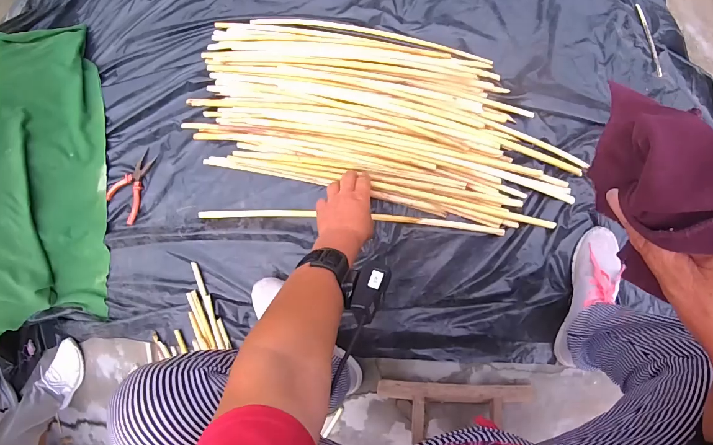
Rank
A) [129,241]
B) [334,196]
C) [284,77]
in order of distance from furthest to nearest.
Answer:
[129,241]
[284,77]
[334,196]

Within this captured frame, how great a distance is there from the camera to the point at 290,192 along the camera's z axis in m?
0.662

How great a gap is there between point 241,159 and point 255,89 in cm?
12.7

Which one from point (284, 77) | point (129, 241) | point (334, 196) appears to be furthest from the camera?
point (129, 241)

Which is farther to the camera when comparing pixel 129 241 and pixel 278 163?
pixel 129 241

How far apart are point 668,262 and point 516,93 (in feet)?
1.804

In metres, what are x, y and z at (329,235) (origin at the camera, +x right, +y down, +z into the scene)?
(-0.034, 0.016, 0.485)

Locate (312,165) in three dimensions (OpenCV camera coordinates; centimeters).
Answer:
(-7.4, -9.6, 63.4)

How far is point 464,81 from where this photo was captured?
58.5 cm

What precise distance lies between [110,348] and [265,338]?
73.2cm

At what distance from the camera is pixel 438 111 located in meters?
0.592

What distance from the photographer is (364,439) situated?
0.660 m

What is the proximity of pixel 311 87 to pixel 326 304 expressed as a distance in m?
0.396

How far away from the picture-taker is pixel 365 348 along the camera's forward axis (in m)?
0.648

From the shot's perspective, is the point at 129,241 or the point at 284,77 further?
the point at 129,241

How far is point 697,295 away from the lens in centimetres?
11.7

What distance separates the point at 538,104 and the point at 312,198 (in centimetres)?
43.2

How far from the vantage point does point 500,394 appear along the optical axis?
2.016 ft

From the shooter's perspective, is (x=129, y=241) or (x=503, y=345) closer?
(x=503, y=345)

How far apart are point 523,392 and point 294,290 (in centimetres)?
51.8

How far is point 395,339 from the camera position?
63.9 centimetres

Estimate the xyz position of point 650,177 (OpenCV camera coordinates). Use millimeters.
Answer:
(111, -23, 116)

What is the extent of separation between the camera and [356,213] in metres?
0.505
